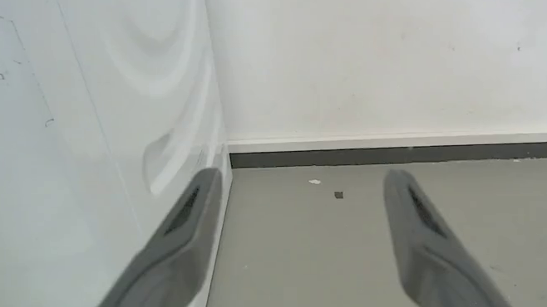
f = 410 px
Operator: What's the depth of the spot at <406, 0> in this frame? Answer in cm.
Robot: 69.3 cm
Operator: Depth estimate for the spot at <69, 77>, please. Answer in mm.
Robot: 273 mm
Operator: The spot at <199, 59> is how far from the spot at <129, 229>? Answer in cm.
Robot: 34.5 cm
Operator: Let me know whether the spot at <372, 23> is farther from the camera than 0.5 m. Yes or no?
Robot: Yes
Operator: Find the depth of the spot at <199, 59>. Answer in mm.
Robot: 630 mm
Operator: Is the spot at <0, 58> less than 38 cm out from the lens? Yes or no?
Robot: Yes
